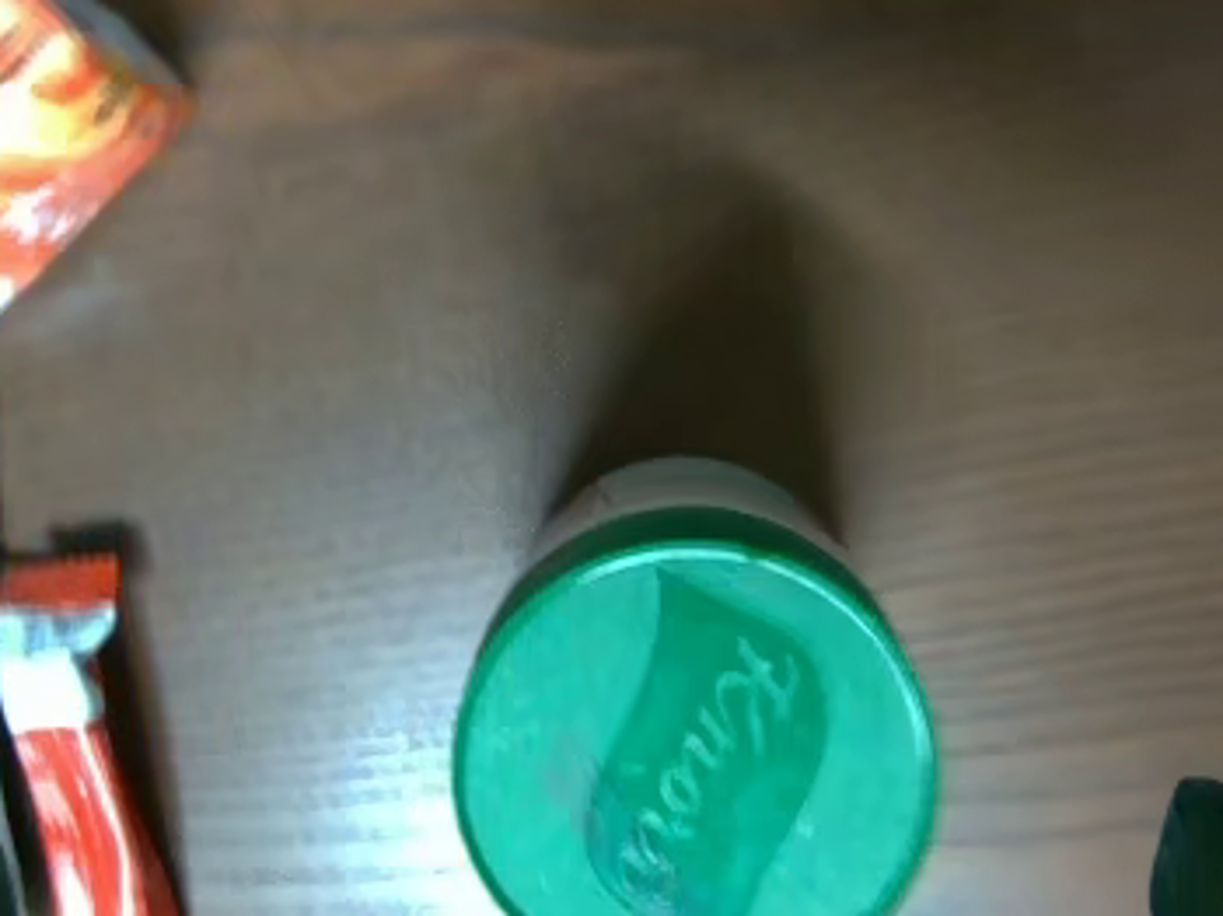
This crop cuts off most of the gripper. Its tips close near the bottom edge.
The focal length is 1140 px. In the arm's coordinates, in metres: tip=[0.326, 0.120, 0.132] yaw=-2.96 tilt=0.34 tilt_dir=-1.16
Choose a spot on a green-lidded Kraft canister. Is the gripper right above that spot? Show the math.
Green-lidded Kraft canister: pixel (697, 777)
Going straight down, the gripper lands at: (595, 709)
Error right in the picture ≈ 0.013 m
Error up in the picture ≈ -0.010 m
Picture right, in the arm's axes = (cos(yaw), sin(yaw)) = (cos(-2.96), sin(-2.96)) = (-0.984, -0.181)
Picture up, in the arm's axes = (-sin(yaw), cos(yaw)) = (0.181, -0.984)
Move = error right × picture right + error up × picture up = 0.013 × (-0.984, -0.181) + (-0.010) × (0.181, -0.984) = (-0.015, 0.007) m
New position = tip + move = (0.326, 0.120) + (-0.015, 0.007) = (0.311, 0.127) m
Length of the move = √((-0.015)² + 0.007²) = 0.017 m
Lined up (within 0.02 m)? 0.017 < 0.02, so yes
